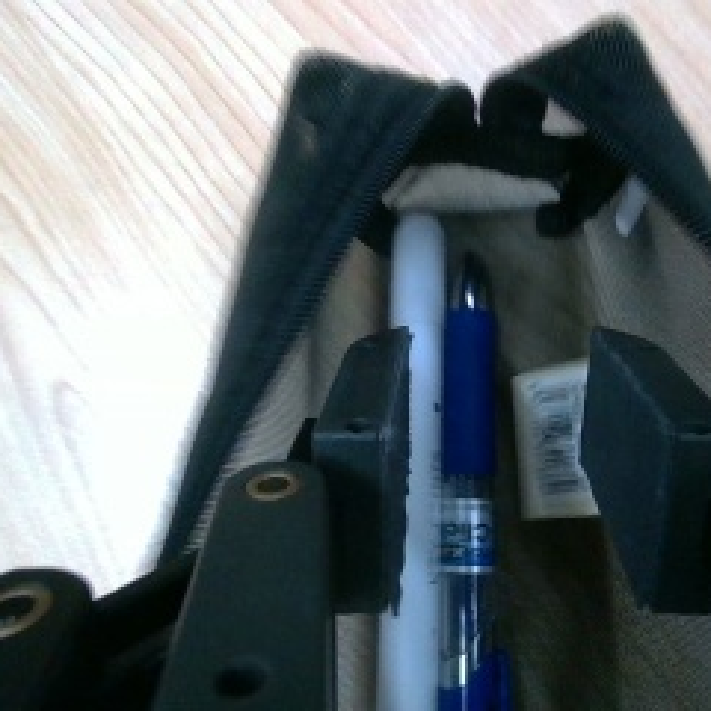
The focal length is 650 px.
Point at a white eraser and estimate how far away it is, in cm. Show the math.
Location: (546, 392)
Edge pixels: (547, 367), (560, 518)
Size in pixels = √((560 - 547)² + (518 - 367)²) = 152 px
Physical size ≈ 3.5 cm
Distance from the camera = focal length · physical size / size in pixels = 650 · 3.5 / 152 = 15.0 cm
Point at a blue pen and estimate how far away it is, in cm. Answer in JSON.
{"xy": [472, 662], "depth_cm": 13.0}
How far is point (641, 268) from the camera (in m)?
0.16
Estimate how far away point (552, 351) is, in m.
0.16
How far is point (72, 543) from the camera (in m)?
0.15
